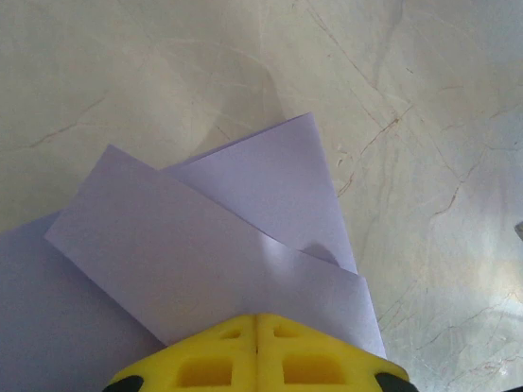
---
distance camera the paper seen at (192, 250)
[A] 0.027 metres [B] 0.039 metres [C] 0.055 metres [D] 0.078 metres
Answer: D
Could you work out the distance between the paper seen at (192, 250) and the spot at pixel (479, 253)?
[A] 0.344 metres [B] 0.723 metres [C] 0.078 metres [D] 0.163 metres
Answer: D
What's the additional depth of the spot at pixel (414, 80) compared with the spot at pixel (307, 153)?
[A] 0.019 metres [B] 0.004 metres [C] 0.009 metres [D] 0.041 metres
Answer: D
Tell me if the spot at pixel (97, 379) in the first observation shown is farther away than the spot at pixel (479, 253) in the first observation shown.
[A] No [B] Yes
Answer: A
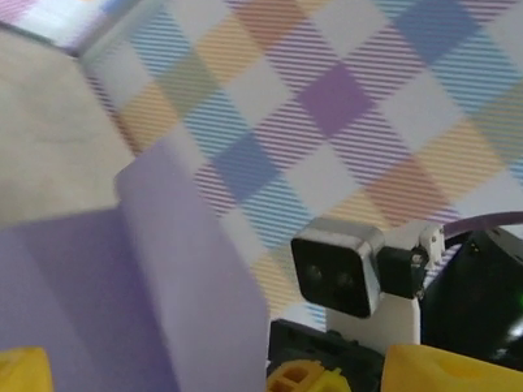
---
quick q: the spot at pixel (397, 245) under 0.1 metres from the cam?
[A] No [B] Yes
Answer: A
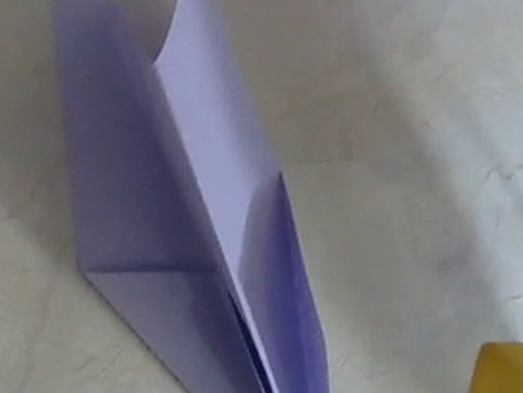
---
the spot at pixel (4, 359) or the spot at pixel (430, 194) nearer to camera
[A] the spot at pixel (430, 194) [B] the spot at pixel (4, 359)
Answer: B
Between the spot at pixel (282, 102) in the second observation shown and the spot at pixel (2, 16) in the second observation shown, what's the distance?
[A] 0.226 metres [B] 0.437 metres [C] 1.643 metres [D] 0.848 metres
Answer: B
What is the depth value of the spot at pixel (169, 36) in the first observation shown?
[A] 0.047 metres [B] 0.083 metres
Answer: B
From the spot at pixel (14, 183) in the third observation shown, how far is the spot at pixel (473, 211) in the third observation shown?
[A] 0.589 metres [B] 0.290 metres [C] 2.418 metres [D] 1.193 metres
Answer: B
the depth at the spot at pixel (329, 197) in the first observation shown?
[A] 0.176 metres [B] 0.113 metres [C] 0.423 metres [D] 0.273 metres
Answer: B
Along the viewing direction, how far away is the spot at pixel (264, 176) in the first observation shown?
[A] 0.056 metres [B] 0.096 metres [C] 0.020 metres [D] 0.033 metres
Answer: B
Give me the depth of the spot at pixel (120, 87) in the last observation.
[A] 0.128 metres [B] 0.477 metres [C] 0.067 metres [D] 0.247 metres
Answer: D
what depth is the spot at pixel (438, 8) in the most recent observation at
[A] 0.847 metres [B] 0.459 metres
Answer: B
